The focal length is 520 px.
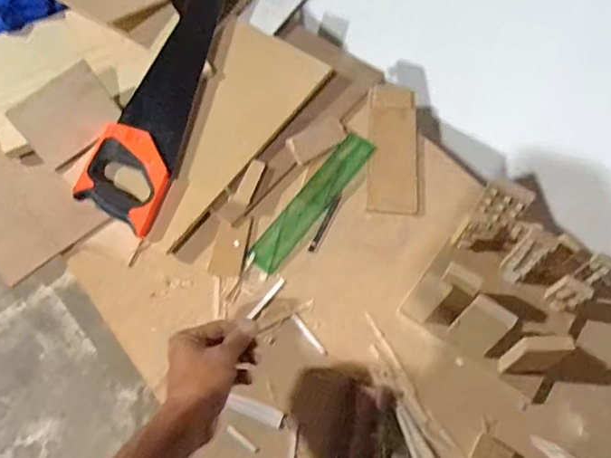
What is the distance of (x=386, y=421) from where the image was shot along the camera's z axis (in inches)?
23.72

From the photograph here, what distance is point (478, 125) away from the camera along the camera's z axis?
1.112 meters

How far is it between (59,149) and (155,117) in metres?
0.138

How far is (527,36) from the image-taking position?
3.394ft

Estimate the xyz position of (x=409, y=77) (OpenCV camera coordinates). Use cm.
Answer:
(22.9, -33.6, 117.9)

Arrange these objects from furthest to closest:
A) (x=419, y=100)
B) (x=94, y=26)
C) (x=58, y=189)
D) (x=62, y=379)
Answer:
1. (x=62, y=379)
2. (x=419, y=100)
3. (x=94, y=26)
4. (x=58, y=189)

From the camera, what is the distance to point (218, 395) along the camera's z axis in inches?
18.16

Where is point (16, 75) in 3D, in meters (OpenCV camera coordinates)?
(-0.405, -0.216, 0.705)

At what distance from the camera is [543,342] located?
57.9cm

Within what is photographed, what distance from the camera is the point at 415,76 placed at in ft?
3.849

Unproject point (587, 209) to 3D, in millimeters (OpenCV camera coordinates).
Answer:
(539, -37, 1043)

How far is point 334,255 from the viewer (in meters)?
0.708

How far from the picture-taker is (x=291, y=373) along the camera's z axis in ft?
2.073

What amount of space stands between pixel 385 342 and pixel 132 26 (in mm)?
584

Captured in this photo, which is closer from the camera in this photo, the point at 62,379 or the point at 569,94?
the point at 569,94

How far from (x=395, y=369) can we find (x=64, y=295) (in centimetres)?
111.9

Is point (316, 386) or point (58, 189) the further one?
point (58, 189)

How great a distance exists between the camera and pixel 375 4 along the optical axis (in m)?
1.184

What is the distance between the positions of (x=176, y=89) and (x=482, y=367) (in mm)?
557

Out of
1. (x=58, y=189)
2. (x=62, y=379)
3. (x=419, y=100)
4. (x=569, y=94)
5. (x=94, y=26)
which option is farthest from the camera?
(x=62, y=379)

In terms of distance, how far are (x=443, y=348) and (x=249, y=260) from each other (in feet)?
0.881

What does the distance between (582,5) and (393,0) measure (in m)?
0.369

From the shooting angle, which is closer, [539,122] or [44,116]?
[44,116]
